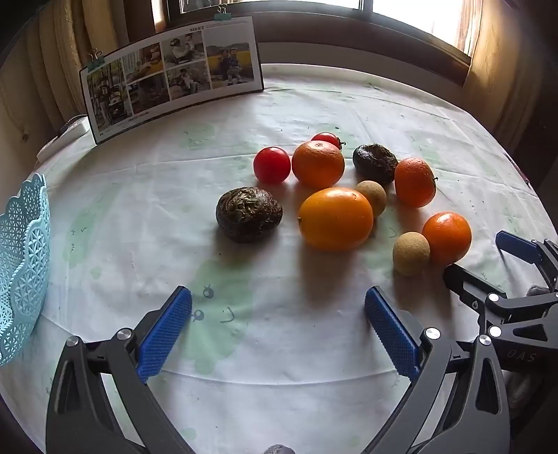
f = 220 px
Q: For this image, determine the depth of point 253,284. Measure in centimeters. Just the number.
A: 11.8
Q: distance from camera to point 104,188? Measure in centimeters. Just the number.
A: 16.0
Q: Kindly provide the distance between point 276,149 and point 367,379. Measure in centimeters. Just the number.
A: 16.4
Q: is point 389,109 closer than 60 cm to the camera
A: Yes
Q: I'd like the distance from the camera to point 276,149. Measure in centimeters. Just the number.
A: 15.4
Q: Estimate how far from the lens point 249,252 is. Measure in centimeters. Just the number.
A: 13.0
